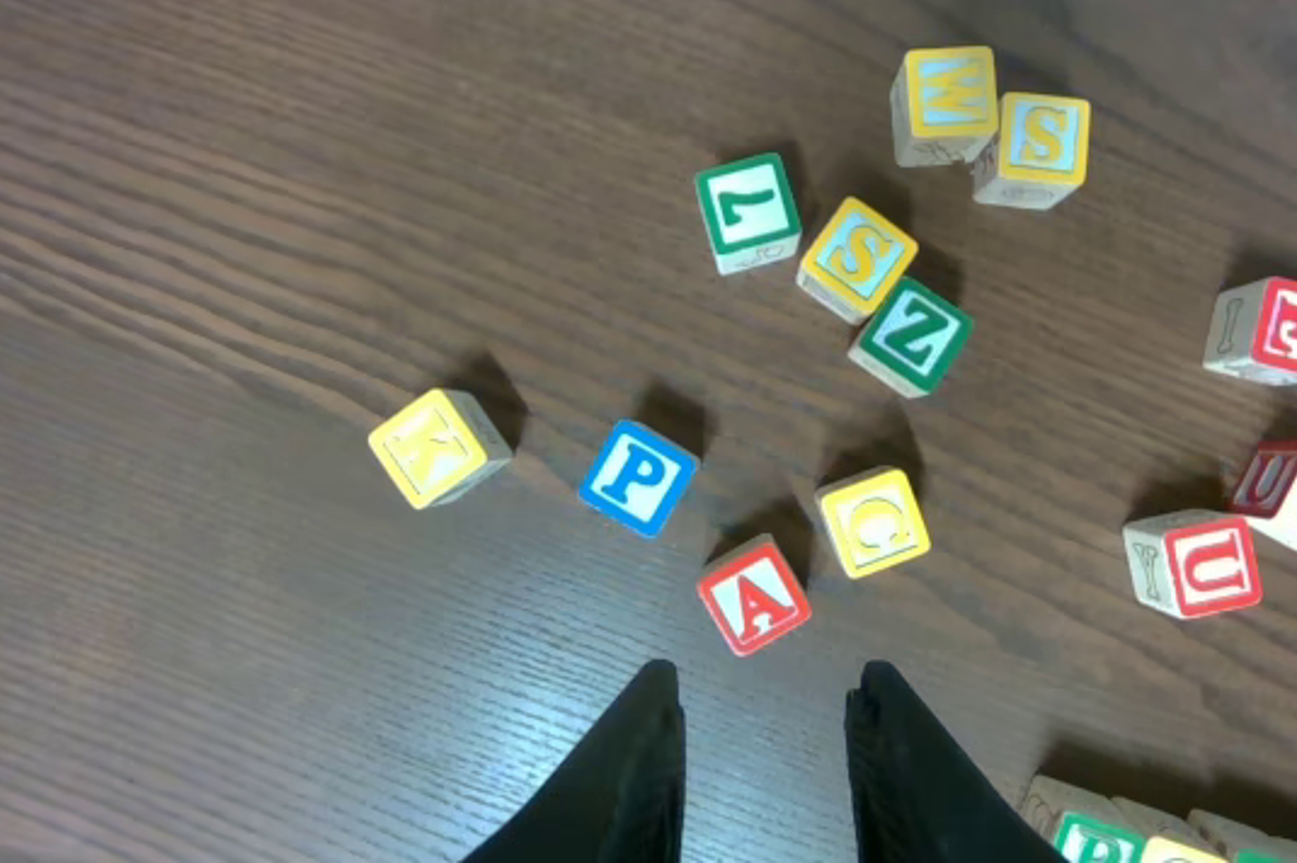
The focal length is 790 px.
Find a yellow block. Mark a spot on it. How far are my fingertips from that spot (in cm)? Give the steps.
Where the fingertips would meet: at (752, 706), depth: about 9.5 cm
Yellow block: at (869, 510), depth: about 26.4 cm
Forward = object depth - fingertip depth = 26.4 - 9.5 = 16.9 cm
Right of the fingertips: about 3.7 cm
Down from the fingertips: about -0.6 cm
Distance = sqrt(forward^2 + right^2 + down^2) = sqrt(16.9^2 + 3.7^2 + (-0.6)^2) = 17.3 cm
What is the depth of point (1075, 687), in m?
0.29
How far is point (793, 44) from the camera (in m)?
0.30
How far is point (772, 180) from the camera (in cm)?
26.5
